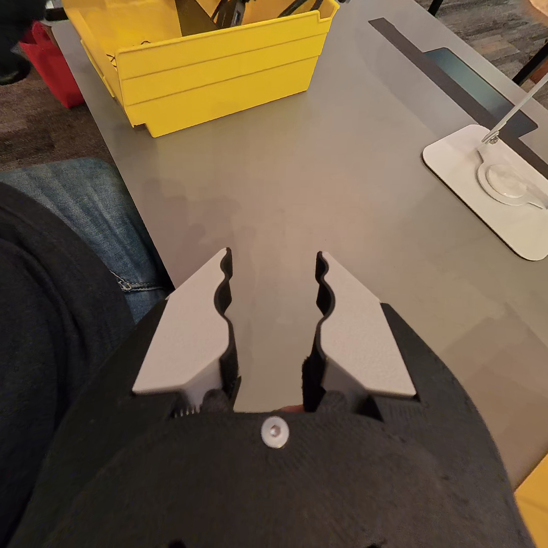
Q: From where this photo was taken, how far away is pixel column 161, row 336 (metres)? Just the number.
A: 0.076
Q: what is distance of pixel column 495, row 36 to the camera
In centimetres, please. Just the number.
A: 200.0
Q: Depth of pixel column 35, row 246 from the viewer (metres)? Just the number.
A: 0.219
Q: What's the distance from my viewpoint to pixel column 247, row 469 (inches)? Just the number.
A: 1.7
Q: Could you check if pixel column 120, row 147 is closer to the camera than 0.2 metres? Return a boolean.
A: false
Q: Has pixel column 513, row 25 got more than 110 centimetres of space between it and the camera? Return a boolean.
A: true
